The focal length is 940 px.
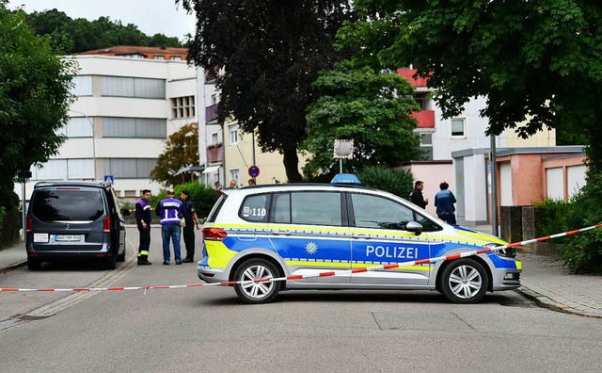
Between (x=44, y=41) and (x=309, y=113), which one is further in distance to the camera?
(x=309, y=113)

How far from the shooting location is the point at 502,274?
13.3 m

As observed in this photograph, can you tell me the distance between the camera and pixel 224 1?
1517 inches

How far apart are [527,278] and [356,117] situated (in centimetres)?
2389

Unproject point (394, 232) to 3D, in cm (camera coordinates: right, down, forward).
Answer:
(132, 64, 1324)

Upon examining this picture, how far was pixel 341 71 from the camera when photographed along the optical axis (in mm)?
40031

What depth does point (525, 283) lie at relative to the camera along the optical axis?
50.4 ft

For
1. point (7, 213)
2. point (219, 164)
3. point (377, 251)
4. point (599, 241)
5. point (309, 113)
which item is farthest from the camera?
point (219, 164)

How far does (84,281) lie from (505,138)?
135 feet

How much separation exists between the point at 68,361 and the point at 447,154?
50.2 m

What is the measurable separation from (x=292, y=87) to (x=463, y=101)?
20.3 metres

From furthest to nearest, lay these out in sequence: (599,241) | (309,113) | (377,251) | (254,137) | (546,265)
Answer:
(254,137) → (309,113) → (546,265) → (599,241) → (377,251)

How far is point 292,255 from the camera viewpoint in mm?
13172

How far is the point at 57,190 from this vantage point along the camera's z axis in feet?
66.8

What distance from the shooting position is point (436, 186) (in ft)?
141

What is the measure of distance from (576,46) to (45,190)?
1138 cm

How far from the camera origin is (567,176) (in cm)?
2956

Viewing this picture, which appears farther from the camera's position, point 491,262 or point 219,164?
point 219,164

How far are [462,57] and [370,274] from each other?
593cm

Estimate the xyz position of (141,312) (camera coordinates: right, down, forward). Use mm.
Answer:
(-2146, 1691, 12664)

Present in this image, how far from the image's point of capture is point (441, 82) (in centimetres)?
1909

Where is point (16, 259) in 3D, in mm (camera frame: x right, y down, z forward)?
(-7203, 1845, 23812)
